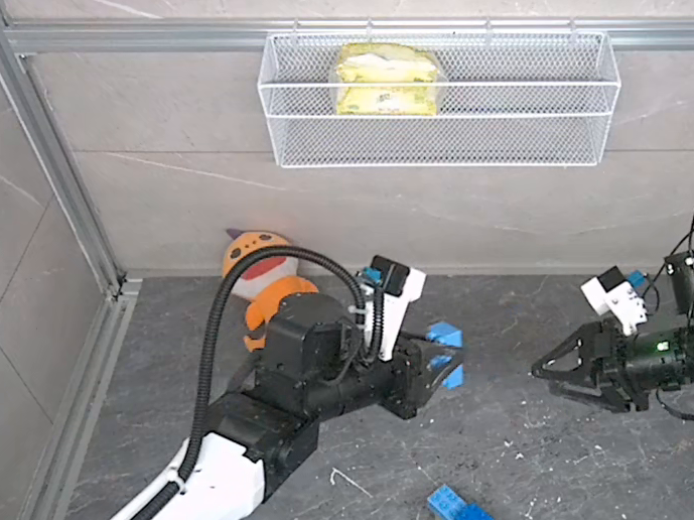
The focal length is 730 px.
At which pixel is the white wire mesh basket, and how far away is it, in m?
(369, 101), 0.883 m
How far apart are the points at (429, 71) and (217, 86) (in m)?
0.308
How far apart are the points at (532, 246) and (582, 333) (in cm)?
47.5
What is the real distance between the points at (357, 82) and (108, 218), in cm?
52.5
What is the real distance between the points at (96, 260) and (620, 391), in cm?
90.8
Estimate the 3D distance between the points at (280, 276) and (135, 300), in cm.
27.4
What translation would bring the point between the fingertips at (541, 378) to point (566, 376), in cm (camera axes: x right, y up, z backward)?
1.7, 0.5, 5.5
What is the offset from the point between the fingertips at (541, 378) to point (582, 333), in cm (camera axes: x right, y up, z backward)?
3.4, 4.9, 5.1
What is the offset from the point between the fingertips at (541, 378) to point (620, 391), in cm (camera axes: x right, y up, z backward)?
6.8, -0.9, 6.8
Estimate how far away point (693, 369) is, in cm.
69.5
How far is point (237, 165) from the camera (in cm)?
110.2
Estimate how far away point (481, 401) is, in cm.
107.0
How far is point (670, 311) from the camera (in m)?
1.190
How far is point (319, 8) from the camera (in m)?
0.924
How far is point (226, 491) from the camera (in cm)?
53.6
